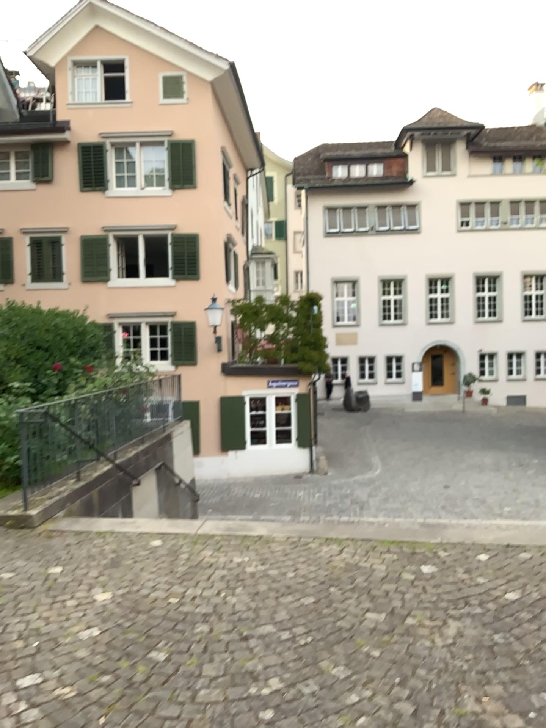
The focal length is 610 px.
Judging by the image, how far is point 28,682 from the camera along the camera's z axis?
2.90m

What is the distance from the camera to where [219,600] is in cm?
380

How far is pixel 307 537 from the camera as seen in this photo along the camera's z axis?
4.92m

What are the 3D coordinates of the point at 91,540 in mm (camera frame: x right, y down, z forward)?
(-1461, 1424, 4891)

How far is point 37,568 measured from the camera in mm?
4316

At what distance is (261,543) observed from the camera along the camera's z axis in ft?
15.9

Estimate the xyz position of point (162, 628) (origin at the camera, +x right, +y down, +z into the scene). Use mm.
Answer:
(-627, 1491, 3428)

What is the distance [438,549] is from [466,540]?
293 millimetres

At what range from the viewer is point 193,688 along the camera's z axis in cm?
287

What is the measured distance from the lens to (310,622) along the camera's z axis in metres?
3.51

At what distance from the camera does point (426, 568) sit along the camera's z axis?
4.26m

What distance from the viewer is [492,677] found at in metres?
2.93

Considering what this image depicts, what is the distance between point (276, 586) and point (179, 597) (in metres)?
0.63

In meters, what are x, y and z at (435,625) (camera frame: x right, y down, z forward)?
(0.91, 1.49, 3.46)
